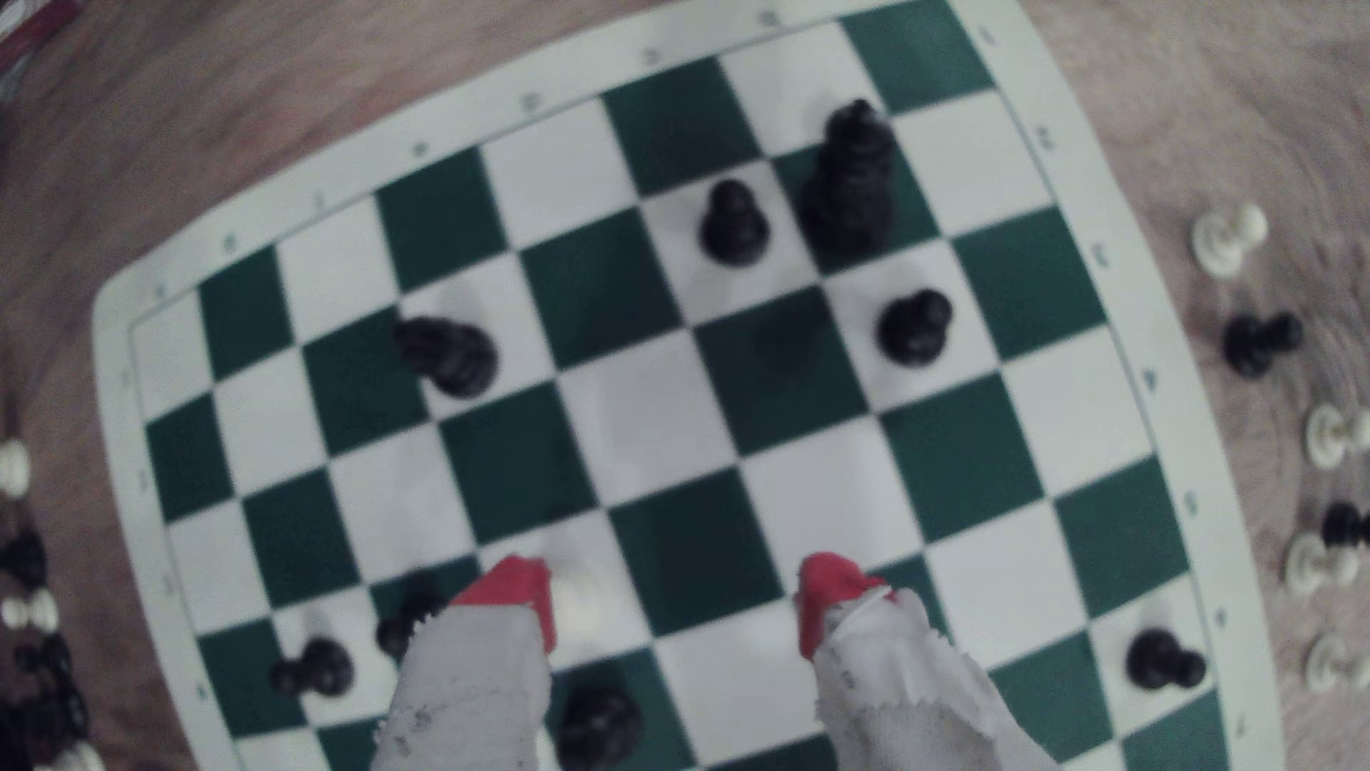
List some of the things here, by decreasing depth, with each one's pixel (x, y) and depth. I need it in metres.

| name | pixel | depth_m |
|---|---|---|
| green and white chessboard | [683, 304] | 0.231 |
| white chess pawn | [576, 593] | 0.218 |
| black chess pawn | [734, 230] | 0.218 |
| white chess pawn | [1221, 240] | 0.216 |
| black chess pawn | [1251, 345] | 0.214 |
| black chess pawn | [324, 667] | 0.212 |
| black chess pawn | [460, 360] | 0.211 |
| black chess pawn | [912, 330] | 0.208 |
| white chess pawn | [1329, 436] | 0.207 |
| black chess pawn | [847, 205] | 0.207 |
| white chess pawn | [1309, 565] | 0.203 |
| black chess pawn | [1343, 525] | 0.202 |
| black chess pawn | [1156, 659] | 0.201 |
| black chess pawn | [394, 634] | 0.201 |
| white chess pawn | [1328, 664] | 0.198 |

